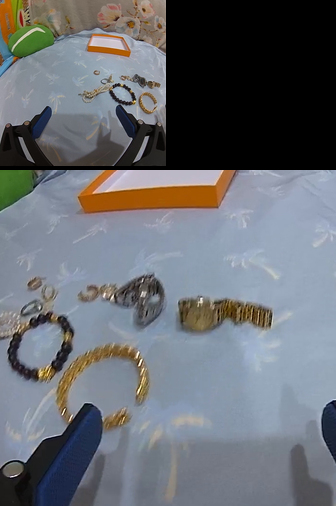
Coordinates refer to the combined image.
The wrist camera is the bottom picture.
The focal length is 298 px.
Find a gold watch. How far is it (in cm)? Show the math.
Location: (223, 312)
Opposite edges: (178, 315), (272, 311)
Size in pixels = √((272 − 178)² + (315 − 311)²) = 94 px
Physical size ≈ 6.1 cm
Depth = focal length × physical size ÷ size in pixels = 298 × 6.1 ÷ 94 = 19.3 cm
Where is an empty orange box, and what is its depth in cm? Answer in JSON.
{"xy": [153, 199], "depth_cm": 34.6}
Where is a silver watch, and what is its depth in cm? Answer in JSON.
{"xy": [144, 298], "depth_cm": 19.7}
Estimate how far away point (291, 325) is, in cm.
19.2
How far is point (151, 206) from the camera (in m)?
0.354
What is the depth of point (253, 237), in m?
0.279
